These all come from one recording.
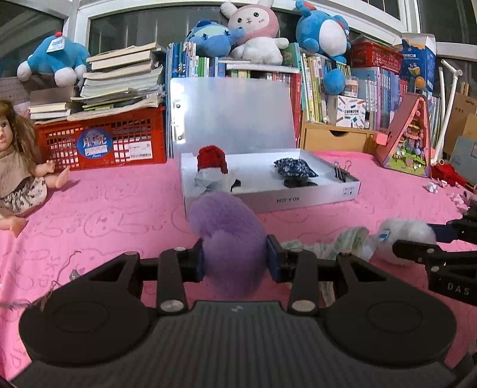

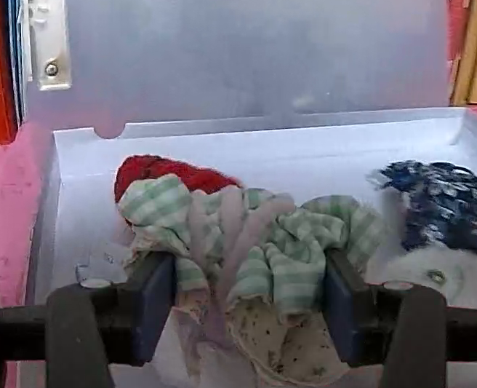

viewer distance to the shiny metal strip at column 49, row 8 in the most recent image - 31.4 centimeters
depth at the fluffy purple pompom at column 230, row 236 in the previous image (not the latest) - 12.5 centimeters
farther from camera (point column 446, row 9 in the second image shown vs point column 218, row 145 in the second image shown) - Point column 446, row 9 in the second image shown
